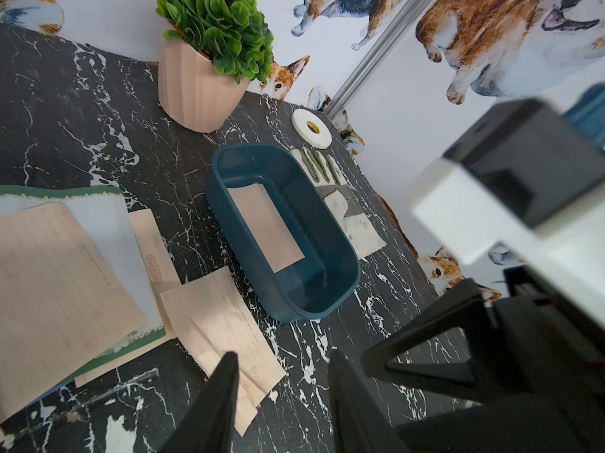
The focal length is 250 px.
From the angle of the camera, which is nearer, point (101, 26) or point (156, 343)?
point (156, 343)

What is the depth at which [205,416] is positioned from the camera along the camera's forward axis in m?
0.06

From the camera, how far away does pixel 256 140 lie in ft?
1.61

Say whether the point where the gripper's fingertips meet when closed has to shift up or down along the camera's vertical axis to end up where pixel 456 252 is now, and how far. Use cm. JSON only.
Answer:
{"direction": "up", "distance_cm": 4.1}

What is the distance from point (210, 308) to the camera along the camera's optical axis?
278 mm

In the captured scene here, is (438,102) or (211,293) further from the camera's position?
(438,102)

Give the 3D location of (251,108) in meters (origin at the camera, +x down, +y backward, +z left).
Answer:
(-0.240, -0.536, 0.112)

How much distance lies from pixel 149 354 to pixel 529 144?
290 mm

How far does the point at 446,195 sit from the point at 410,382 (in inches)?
4.90

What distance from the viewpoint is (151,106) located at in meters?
0.37

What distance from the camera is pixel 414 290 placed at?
0.57 metres

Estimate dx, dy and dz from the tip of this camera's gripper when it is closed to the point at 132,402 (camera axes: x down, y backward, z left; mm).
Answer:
(90, -110, 136)

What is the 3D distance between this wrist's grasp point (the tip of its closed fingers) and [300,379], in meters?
0.25

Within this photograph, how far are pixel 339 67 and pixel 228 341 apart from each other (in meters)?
0.69

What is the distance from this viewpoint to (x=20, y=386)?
0.16 metres

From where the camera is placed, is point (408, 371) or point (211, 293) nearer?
point (408, 371)

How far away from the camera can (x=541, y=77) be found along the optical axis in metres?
0.51

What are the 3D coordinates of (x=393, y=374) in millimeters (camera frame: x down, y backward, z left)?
(84, -160, -54)

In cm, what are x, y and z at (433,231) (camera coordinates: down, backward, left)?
(0.1, -8.7, -4.3)

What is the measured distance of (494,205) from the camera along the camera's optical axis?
0.262 feet

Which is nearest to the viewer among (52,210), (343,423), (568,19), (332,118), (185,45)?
(343,423)

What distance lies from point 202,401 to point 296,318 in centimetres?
22.8

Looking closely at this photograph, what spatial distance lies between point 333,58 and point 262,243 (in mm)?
537

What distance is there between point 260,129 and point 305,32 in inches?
9.26

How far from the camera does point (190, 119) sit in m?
0.37

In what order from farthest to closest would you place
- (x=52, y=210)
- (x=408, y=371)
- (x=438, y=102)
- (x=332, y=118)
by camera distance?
(x=332, y=118) → (x=438, y=102) → (x=52, y=210) → (x=408, y=371)

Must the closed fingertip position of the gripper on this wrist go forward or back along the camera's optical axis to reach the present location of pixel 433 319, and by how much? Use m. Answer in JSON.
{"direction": "forward", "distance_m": 0.049}
